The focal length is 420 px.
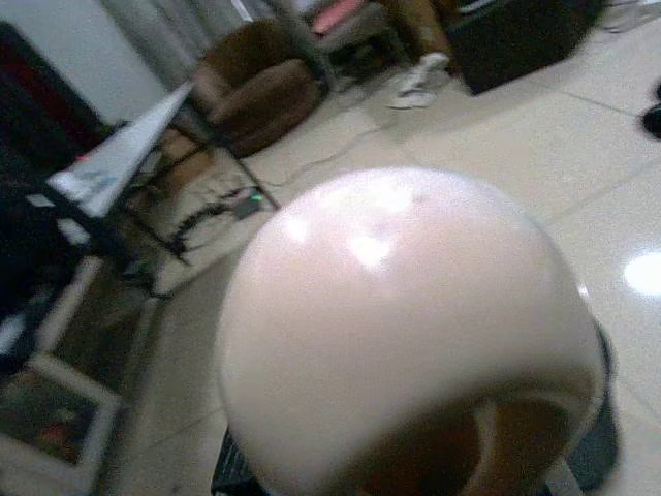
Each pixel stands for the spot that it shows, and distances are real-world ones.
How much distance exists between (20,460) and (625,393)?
131.7cm

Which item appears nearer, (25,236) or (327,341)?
(327,341)

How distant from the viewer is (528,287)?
0.367ft

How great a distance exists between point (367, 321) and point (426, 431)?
0.87 inches

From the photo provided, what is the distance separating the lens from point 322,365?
7.2 centimetres

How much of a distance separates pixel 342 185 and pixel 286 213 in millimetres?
14

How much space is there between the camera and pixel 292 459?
7.5 cm

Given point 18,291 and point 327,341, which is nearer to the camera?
point 327,341

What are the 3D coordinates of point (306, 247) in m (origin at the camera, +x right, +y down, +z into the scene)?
(-0.005, 0.000, 0.081)

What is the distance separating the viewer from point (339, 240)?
7.9cm

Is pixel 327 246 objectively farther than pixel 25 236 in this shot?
No

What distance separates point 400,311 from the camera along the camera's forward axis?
0.070 m

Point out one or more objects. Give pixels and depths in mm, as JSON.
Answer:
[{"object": "beige broom handle", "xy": [408, 332], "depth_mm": 70}]

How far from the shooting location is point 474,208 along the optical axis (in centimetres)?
8.9

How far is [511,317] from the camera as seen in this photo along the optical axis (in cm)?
7.4

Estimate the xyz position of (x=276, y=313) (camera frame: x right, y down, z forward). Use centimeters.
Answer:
(-1.0, 1.2, 7.7)

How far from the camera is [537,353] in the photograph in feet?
0.244

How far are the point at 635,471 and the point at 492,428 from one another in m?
0.747
